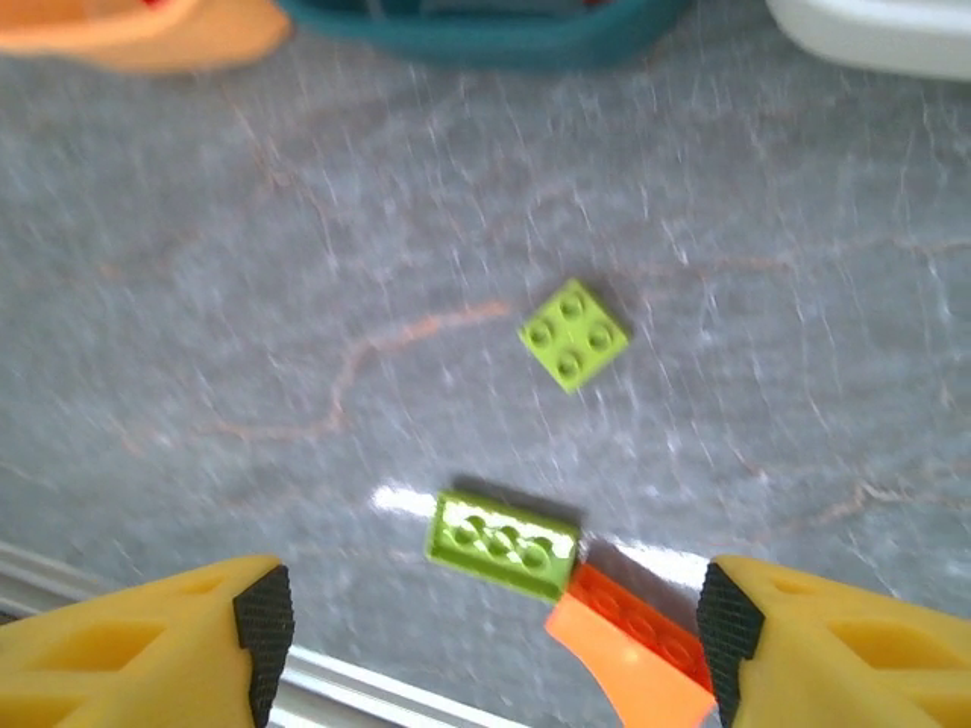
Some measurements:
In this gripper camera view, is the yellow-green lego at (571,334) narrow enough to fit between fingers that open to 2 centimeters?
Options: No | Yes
No

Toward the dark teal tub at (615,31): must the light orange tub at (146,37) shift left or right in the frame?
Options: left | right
right

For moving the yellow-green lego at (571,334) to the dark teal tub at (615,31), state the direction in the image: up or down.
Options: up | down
up

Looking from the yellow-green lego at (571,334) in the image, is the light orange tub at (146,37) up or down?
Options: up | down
up

